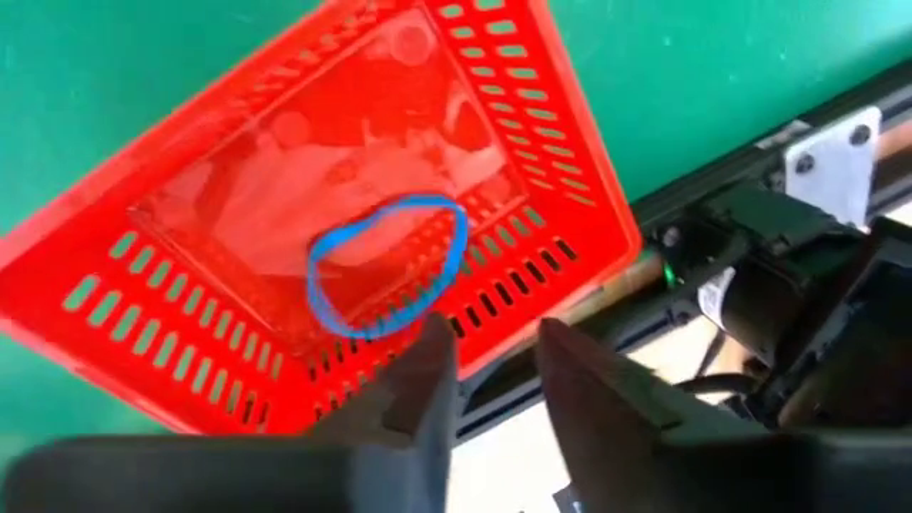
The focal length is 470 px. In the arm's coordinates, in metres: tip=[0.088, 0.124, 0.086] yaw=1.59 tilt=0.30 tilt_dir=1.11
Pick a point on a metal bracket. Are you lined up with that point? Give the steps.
Metal bracket: pixel (835, 150)
Where the gripper would land: (428, 201)
Error right in the picture: about 0.187 m
Error up in the picture: about 0.012 m
Picture right, in the arm's axes = (cos(yaw), sin(yaw)) = (cos(1.59), sin(1.59)) = (-0.019, 1.000)
Picture up, in the arm's axes = (-sin(yaw), cos(yaw)) = (-1.000, -0.019)
Move = error right * picture right + error up * picture up = 0.187 * (-0.019, 1.000) + 0.012 * (-1.000, -0.019) = (-0.016, 0.187) m
New position = tip + move = (0.088, 0.124) + (-0.016, 0.187) = (0.072, 0.311) m
Distance to move = sqrt((-0.016)^2 + 0.187^2) = 0.188 m
Lined up (within 0.02 m)? 0.188 >= 0.02, so no
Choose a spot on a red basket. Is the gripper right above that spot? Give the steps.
Red basket: pixel (355, 210)
Where the gripper would land: (428, 201)
Error right in the picture: about -0.028 m
Error up in the picture: about -0.001 m
Picture right, in the arm's axes = (cos(yaw), sin(yaw)) = (cos(1.59), sin(1.59)) = (-0.019, 1.000)
Picture up, in the arm's axes = (-sin(yaw), cos(yaw)) = (-1.000, -0.019)
Move = error right * picture right + error up * picture up = -0.028 * (-0.019, 1.000) + (-0.001) * (-1.000, -0.019) = (0.002, -0.028) m
New position = tip + move = (0.088, 0.124) + (0.002, -0.028) = (0.090, 0.096) m
Distance to move = sqrt(0.002^2 + (-0.028)^2) = 0.028 m
Lined up (within 0.02 m)? 0.028 >= 0.02, so no
